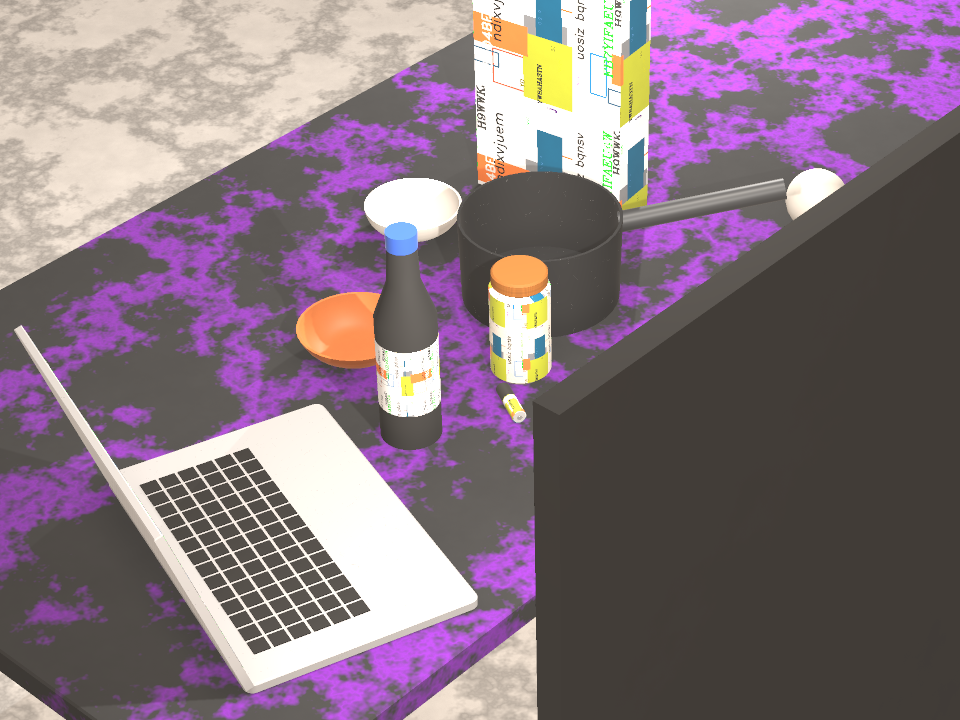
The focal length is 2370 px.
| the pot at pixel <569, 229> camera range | 2.52 metres |
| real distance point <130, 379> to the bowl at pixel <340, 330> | 0.22 metres |
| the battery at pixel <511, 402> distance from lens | 2.30 metres |
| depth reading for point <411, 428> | 2.26 metres |
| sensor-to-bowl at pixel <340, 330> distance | 2.42 metres |
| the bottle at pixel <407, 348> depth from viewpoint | 2.20 metres |
